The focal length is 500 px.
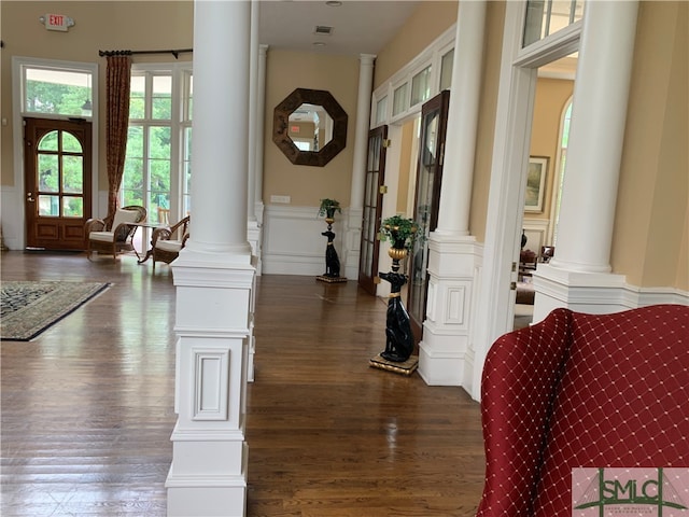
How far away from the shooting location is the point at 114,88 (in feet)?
27.0

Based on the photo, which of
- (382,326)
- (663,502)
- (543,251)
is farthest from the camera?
(543,251)

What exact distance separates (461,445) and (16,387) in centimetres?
263

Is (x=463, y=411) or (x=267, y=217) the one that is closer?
(x=463, y=411)

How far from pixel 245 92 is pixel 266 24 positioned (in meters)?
4.77

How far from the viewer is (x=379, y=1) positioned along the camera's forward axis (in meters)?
5.10

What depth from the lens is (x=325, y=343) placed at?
14.1 ft

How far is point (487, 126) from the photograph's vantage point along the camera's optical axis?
10.9 feet

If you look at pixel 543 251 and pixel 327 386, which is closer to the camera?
pixel 327 386

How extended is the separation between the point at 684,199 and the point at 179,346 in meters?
1.95

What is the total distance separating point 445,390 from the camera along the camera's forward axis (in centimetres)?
338

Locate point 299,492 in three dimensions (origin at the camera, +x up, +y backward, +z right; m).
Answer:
(-0.99, -2.12, -0.19)

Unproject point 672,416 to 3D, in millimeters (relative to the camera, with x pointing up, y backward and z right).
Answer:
(-406, -1287, 844)

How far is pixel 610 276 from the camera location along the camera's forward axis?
2.00 meters

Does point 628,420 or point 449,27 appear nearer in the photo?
point 628,420

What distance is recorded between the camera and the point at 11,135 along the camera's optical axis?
27.4 feet

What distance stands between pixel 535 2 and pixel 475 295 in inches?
70.8

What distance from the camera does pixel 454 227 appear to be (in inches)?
137

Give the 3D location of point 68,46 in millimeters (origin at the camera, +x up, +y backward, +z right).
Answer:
(3506, -8289, -4577)

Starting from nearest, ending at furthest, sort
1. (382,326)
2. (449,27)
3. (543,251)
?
(449,27), (382,326), (543,251)

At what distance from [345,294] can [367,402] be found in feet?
10.9

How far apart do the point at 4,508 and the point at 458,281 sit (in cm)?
271

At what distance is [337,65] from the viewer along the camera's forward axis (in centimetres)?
738
